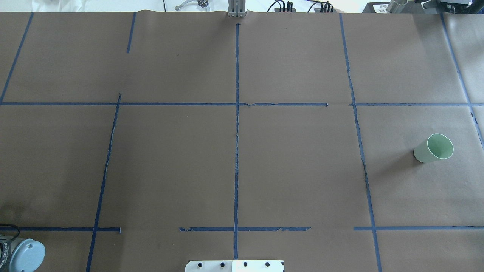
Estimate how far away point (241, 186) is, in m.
0.800
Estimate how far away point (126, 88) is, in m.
0.918
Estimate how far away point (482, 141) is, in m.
0.858
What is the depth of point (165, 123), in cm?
87.2
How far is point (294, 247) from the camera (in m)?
0.740
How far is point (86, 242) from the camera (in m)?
0.739
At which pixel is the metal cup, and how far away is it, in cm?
(393, 6), 107.8 cm
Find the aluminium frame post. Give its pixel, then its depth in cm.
(236, 8), 98.6 cm
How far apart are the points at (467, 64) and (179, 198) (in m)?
1.123
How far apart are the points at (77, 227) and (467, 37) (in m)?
1.502
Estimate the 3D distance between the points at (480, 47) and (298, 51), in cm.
68.6
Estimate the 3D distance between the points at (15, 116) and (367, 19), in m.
1.305
